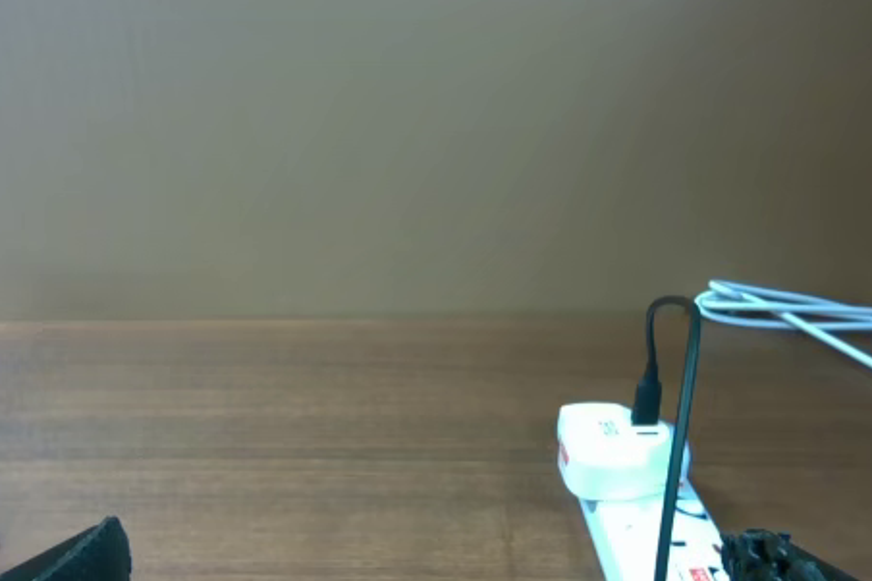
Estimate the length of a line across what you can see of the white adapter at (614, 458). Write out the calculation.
Real span ≈ 5.8 cm
Opposite edges: (614, 404), (614, 500)
Apparent span = 500 − 404 = 96 px
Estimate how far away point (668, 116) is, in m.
0.578
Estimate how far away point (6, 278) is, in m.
0.605
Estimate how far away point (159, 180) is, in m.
0.574
